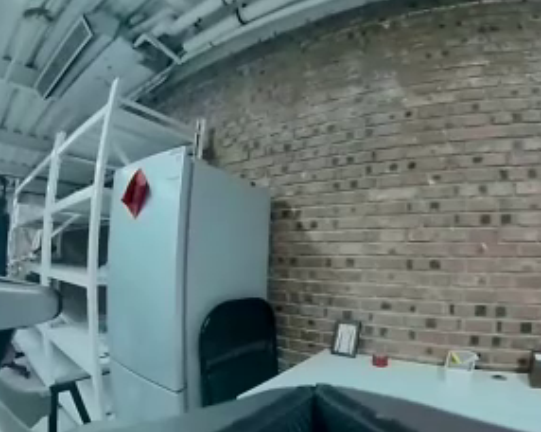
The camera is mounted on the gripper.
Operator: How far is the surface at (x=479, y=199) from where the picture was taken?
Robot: roughly 90.7 centimetres
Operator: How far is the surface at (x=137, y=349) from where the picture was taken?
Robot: roughly 99.6 centimetres
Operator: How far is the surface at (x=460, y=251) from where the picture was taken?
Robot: roughly 92.3 centimetres
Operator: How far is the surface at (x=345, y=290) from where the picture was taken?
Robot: roughly 117.5 centimetres
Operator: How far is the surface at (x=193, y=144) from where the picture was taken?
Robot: roughly 177.3 centimetres
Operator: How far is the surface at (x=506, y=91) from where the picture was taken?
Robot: roughly 88.4 centimetres
